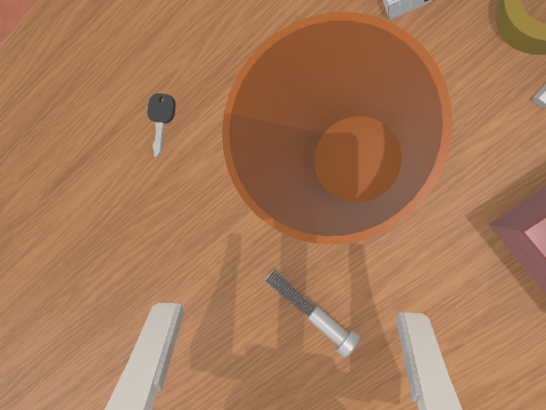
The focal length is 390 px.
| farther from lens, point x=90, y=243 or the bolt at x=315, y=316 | point x=90, y=243 |
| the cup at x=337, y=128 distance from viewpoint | 23cm |
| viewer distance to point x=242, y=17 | 26cm |
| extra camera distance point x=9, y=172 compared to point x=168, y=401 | 4cm |
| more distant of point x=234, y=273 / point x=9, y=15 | point x=9, y=15 |
